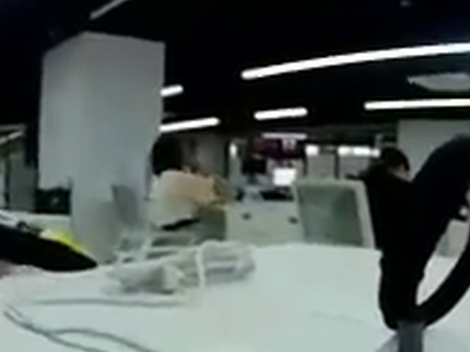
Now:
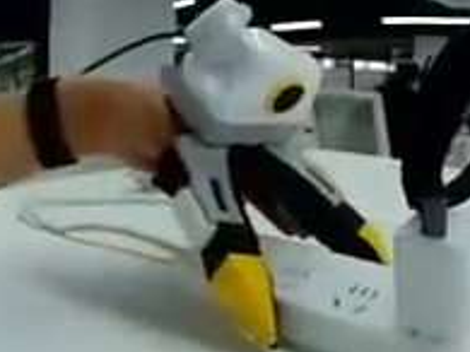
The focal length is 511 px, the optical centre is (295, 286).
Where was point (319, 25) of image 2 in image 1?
[304, 112]
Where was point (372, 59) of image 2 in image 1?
[356, 144]
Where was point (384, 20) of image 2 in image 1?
[367, 105]
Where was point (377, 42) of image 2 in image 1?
[361, 127]
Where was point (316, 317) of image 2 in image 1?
out of view
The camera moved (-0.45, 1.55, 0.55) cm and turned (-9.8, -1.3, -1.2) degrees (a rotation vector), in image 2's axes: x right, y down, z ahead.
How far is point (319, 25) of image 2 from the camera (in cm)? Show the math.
Match in image 1: (304, 112)
Lens distortion: too large to triangulate
Depth by eye: about 504.9 cm
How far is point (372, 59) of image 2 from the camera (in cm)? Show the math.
Match in image 1: (356, 144)
Lens distortion: too large to triangulate
Depth by eye: about 503.8 cm
